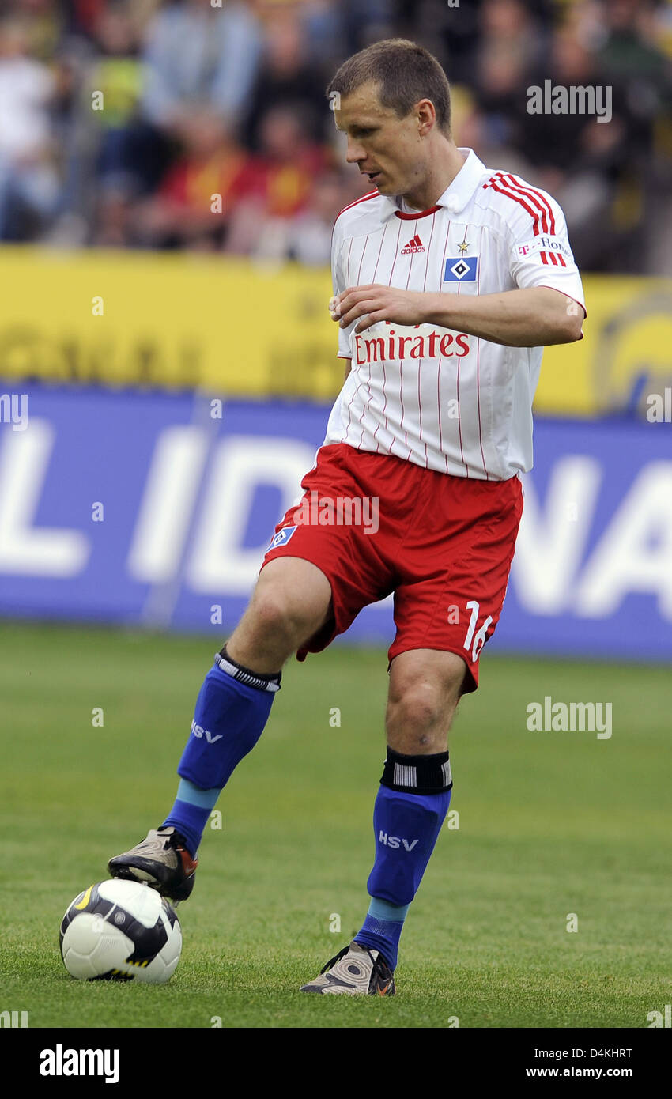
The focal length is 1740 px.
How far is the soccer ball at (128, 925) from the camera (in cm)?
454.7
